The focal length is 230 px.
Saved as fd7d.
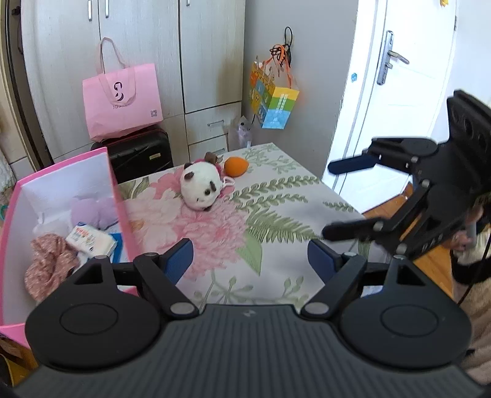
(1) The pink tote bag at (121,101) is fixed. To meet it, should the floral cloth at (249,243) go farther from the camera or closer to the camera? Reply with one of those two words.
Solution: farther
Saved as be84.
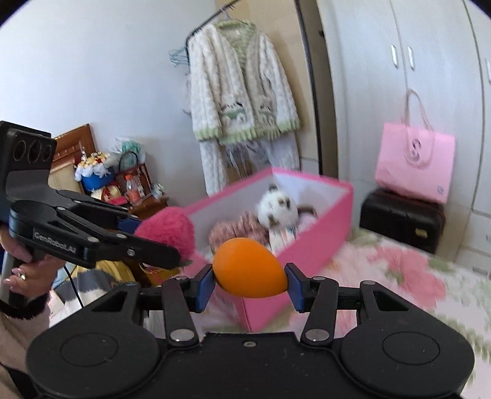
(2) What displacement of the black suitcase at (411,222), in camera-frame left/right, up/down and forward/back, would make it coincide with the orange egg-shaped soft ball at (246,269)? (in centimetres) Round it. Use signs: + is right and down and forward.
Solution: [-60, 2, -55]
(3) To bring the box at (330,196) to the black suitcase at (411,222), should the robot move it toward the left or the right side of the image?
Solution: right
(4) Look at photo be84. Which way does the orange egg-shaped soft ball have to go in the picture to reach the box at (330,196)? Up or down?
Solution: up
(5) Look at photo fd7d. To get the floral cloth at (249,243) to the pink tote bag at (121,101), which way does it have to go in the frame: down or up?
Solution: up
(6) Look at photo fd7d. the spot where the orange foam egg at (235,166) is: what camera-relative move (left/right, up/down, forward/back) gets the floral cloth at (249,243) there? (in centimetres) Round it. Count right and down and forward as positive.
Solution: [-3, -13, 11]
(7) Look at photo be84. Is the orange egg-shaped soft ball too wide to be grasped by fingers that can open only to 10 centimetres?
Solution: No.
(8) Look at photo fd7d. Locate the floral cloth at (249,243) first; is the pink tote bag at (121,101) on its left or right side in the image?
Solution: left
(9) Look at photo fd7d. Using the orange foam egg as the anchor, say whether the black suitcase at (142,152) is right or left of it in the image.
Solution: left
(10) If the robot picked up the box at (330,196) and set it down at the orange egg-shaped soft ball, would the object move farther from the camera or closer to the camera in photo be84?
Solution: closer
